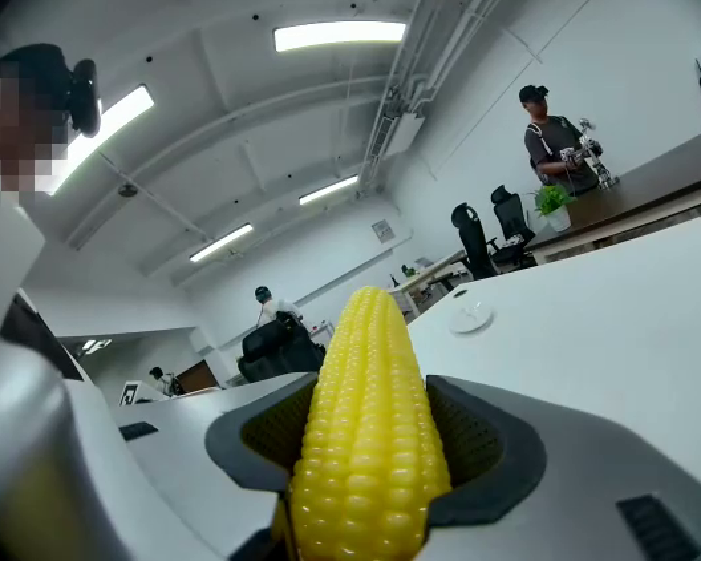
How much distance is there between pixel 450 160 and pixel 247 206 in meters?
3.73

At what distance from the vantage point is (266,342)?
127.6cm

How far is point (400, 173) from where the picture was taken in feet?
14.19

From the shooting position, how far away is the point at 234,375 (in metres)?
4.20

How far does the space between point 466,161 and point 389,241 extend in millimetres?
2787

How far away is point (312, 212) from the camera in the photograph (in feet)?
15.82

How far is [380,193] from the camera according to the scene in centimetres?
530.5

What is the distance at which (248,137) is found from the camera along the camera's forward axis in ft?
7.73

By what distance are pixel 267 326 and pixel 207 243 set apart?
3.11m

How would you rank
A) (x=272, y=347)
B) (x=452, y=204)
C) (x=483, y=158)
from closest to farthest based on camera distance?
(x=272, y=347), (x=483, y=158), (x=452, y=204)

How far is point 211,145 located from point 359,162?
2783 millimetres

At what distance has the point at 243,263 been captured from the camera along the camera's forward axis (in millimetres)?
4657

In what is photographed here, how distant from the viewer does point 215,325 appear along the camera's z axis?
14.428ft

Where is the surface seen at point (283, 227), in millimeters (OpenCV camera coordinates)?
(-1623, -1254, 4704)

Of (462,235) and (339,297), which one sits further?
(339,297)

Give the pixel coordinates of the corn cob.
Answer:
(369, 436)

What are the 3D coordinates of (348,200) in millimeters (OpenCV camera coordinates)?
(-75, -2098, 5064)
